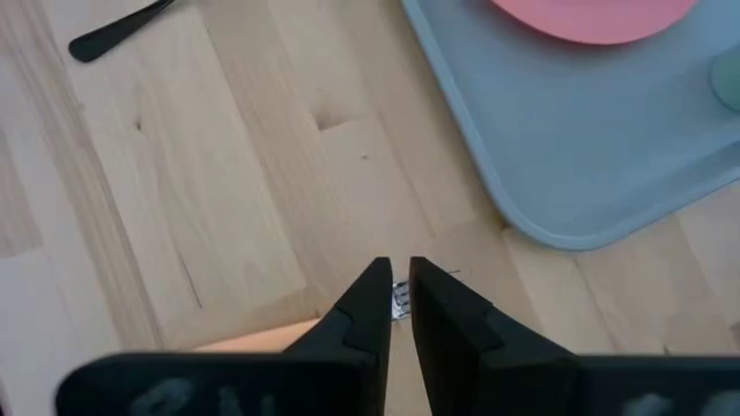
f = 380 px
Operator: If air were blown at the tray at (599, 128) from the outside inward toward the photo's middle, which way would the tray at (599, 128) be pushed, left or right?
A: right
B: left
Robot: B
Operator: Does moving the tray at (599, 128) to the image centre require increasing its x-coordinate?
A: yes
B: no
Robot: B
